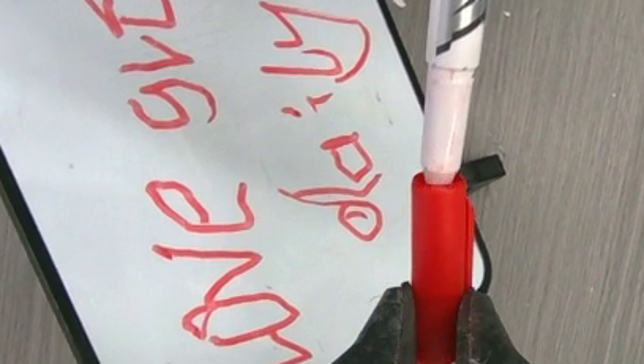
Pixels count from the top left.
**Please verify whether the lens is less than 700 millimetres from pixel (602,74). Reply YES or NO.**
YES

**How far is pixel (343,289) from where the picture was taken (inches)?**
about 12.3 inches

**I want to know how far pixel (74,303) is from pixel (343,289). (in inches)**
about 4.4 inches

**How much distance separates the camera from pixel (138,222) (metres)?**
about 0.270 metres

